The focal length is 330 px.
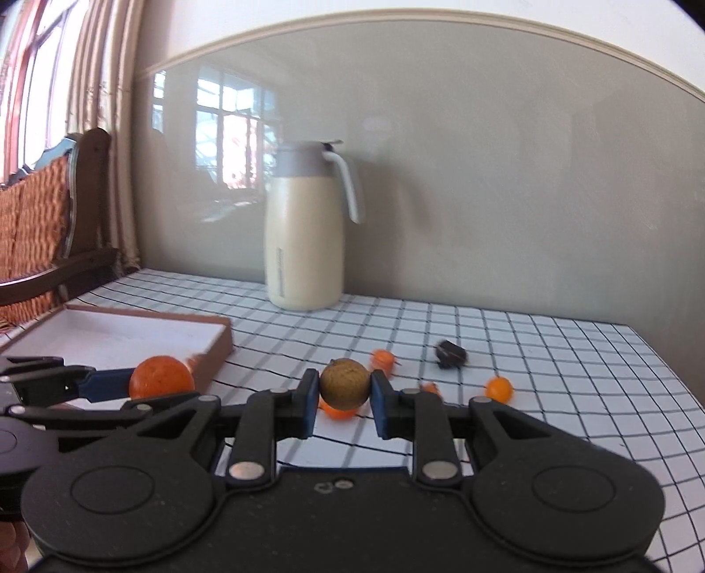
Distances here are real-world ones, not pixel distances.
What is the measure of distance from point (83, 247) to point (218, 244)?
1.298 feet

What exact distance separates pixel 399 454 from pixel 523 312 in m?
0.445

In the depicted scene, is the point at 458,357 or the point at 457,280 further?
the point at 457,280

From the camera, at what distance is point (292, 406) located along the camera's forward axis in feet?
0.323

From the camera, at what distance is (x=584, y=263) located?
508 millimetres

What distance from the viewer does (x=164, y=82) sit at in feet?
2.025

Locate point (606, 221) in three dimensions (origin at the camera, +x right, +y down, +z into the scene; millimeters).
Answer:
(493, -149, 468)

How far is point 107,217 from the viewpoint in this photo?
71.0cm

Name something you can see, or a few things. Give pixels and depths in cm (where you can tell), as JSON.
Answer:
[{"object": "tray", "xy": [132, 333], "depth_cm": 41.3}, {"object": "wooden chair", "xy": [44, 229]}, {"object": "round brown fruit", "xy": [345, 384], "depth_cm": 13.1}, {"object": "orange", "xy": [162, 376], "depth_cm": 16.3}]

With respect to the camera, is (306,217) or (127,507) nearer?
(127,507)

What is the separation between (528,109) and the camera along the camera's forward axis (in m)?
0.452

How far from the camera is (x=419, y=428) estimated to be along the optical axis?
0.076 meters

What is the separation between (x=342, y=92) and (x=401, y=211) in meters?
0.258

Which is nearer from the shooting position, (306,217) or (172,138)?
(306,217)

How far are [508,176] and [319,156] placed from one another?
33.2cm

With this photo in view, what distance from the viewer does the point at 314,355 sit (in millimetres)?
415

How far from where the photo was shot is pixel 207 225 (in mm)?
711

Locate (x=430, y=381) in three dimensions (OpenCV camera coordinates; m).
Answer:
(0.096, 0.094, 0.365)
